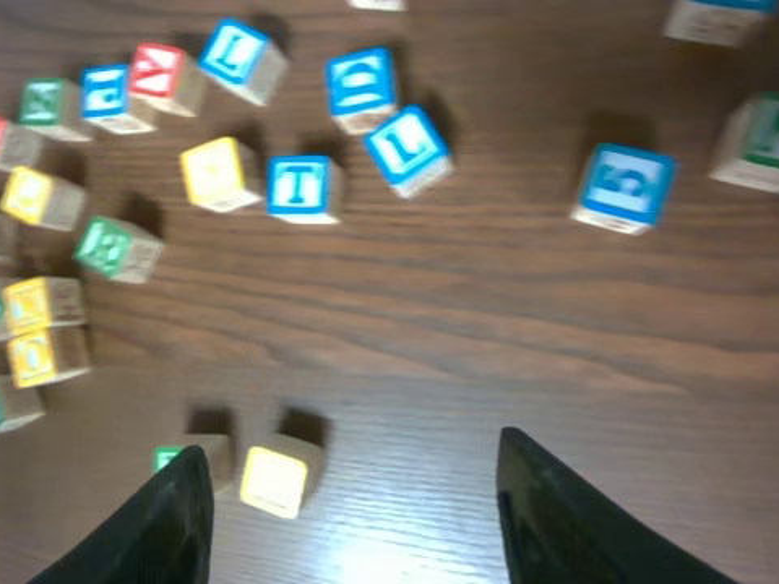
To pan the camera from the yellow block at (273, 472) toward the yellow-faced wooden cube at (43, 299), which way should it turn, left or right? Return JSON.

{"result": "left"}

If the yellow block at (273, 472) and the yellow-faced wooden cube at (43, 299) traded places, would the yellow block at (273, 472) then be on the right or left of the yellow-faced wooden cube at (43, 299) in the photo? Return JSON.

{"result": "left"}

